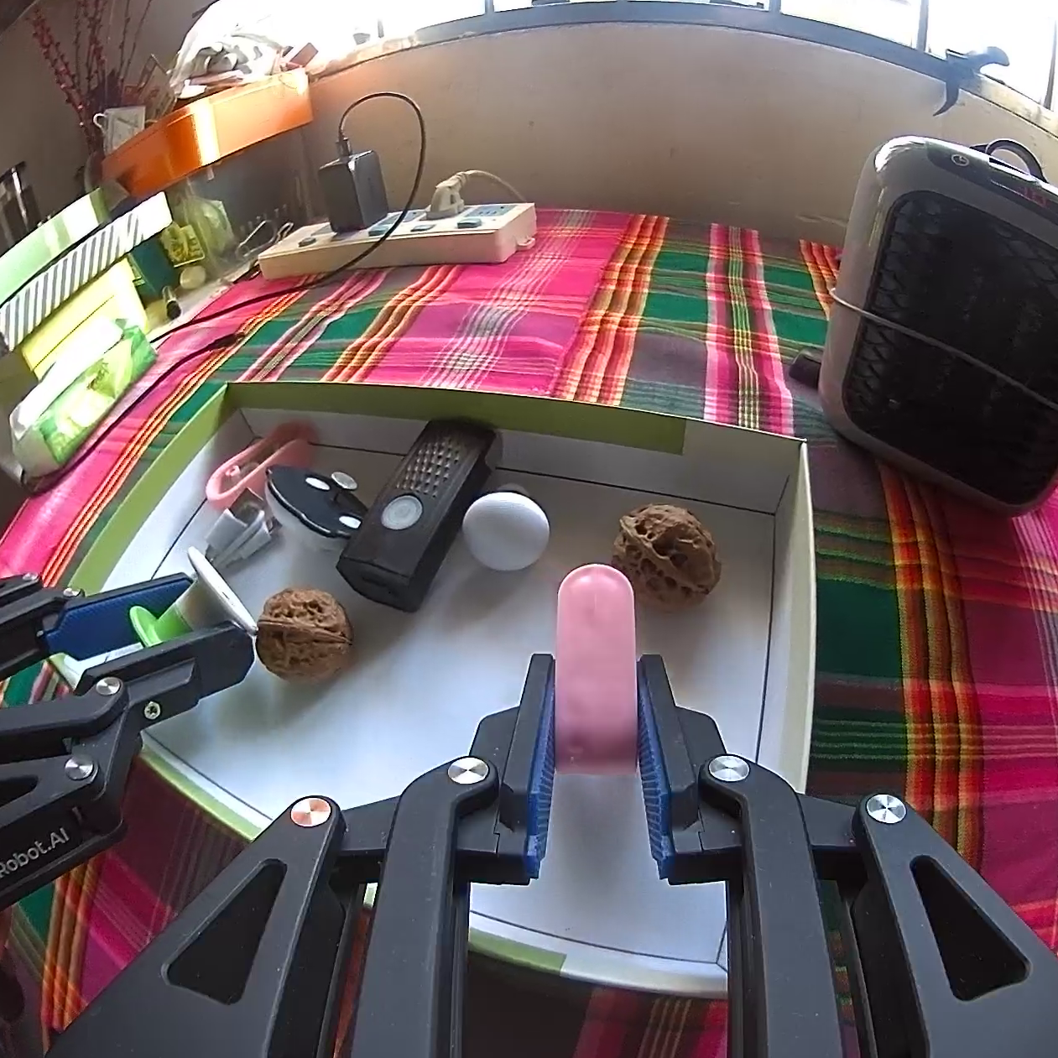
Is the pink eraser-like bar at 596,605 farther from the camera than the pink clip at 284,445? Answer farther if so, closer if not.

Closer

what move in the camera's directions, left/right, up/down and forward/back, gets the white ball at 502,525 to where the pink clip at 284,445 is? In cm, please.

Left 10.2cm, up 3.5cm, forward 3.9cm

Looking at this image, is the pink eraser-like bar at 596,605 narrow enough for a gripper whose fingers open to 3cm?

Yes

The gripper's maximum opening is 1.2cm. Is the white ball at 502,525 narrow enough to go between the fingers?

No

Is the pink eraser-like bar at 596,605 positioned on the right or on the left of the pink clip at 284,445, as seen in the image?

Right

